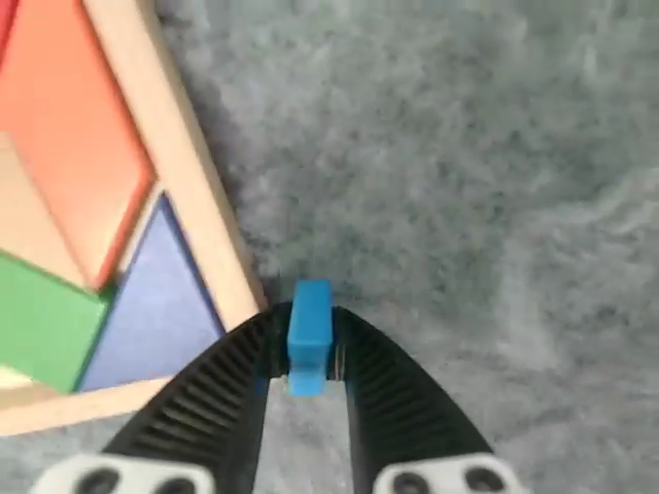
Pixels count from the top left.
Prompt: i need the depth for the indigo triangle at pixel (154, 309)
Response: Close to 12.1 cm.

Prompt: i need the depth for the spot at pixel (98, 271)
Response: Close to 11.6 cm.

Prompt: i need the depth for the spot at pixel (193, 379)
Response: Close to 9.5 cm.

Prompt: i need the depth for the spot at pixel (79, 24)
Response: Close to 9.4 cm.

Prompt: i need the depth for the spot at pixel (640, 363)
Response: Close to 12.9 cm.

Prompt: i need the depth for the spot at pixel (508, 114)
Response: Close to 10.5 cm.

